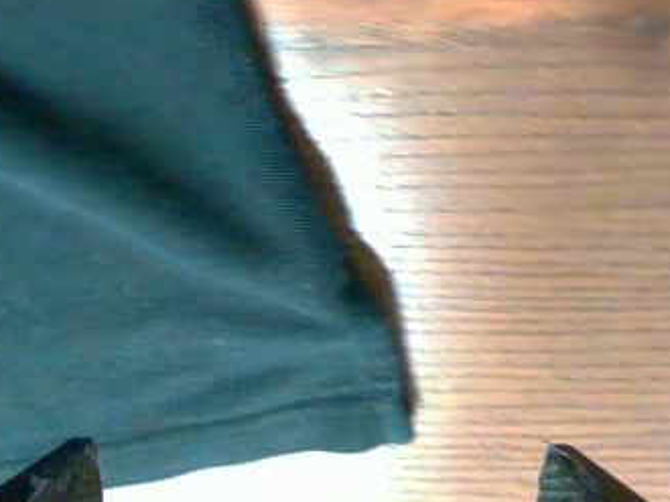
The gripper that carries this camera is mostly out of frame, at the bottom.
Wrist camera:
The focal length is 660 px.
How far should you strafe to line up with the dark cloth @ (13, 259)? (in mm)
81 millimetres to the left

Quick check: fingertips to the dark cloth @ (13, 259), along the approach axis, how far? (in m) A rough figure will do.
0.08 metres

